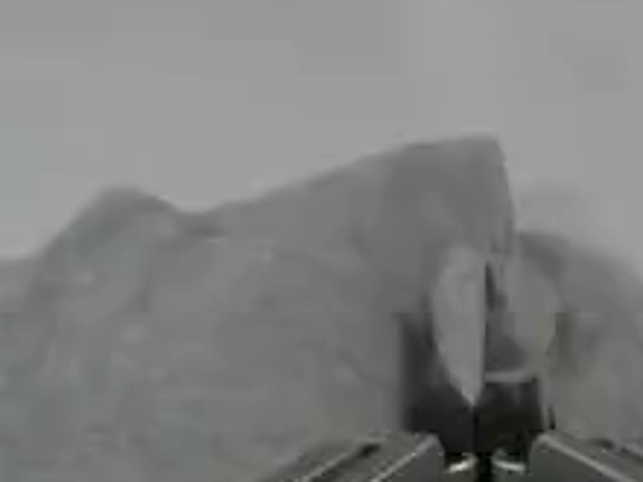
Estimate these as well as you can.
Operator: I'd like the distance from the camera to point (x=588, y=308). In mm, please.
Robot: 258
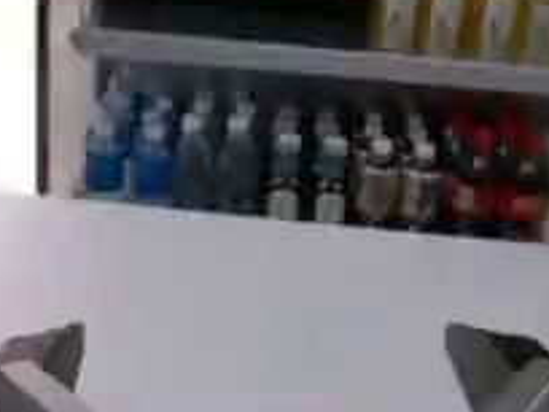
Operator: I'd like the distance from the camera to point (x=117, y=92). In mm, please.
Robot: 1535
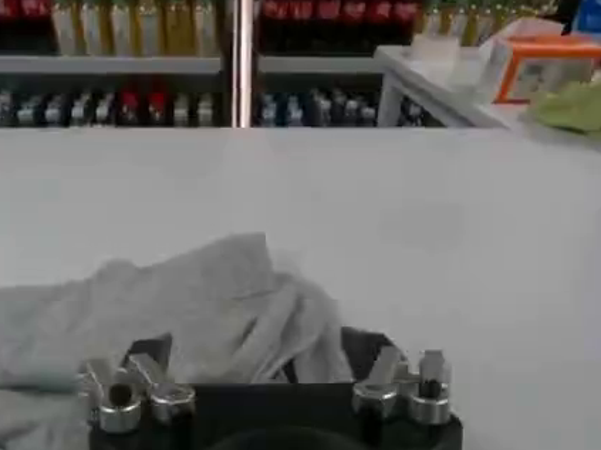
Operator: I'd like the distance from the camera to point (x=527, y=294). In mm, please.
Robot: 362
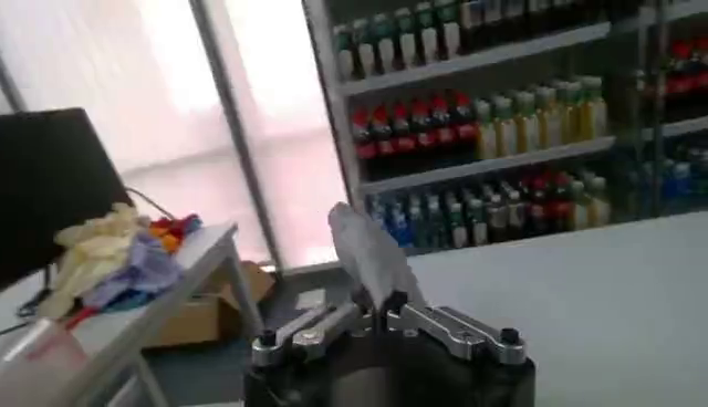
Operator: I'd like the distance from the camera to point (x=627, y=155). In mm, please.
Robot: 1187
